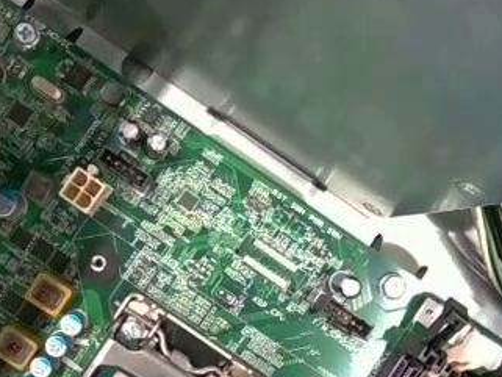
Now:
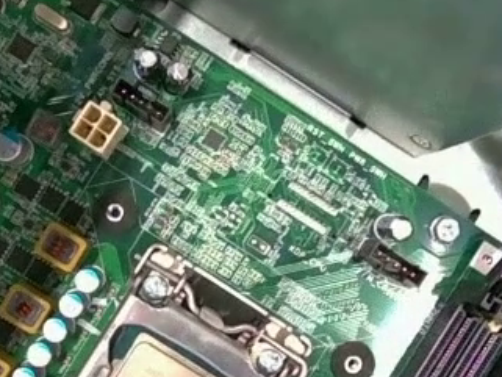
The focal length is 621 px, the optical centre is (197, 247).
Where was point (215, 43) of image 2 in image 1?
[192, 112]
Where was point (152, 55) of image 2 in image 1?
[134, 128]
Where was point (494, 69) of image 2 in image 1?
[416, 170]
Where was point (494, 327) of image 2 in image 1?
[433, 376]
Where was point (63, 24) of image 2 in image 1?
[57, 94]
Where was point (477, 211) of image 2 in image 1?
[425, 268]
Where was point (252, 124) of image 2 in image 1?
[223, 187]
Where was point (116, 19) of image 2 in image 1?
[104, 91]
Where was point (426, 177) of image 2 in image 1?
[379, 237]
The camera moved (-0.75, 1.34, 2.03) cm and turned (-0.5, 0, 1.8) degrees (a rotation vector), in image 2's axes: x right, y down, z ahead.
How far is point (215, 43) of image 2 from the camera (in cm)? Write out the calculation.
Match in image 1: (192, 112)
Lens distortion: small
With the camera's turn undone = (192, 112) rotated by (0.5, 0, -1.8) degrees = (188, 107)
Disparity in y = 107 - 43 = 64 px
Pixels from centre = 107 - 247 = -140 px
Depth = (focal length * move down - pixels from centre * move ahead) / disparity = (621 * 1.34 - (-140) * 2.03) / 64 = (832.14 - (-284.2)) / 64 = 1116.34 / 64 = 17.4 cm
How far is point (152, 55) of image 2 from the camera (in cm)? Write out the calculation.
Match in image 1: (134, 128)
Lens distortion: small
With the camera's turn undone = (134, 128) rotated by (0.5, 0, -1.8) degrees = (130, 124)
Disparity in y = 124 - 55 = 69 px
Pixels from centre = 124 - 247 = -123 px
Depth = (focal length * move down - pixels from centre * move ahead) / disparity = (621 * 1.34 - (-123) * 2.03) / 69 = (832.14 - (-249.69)) / 69 = 1081.83 / 69 = 15.7 cm
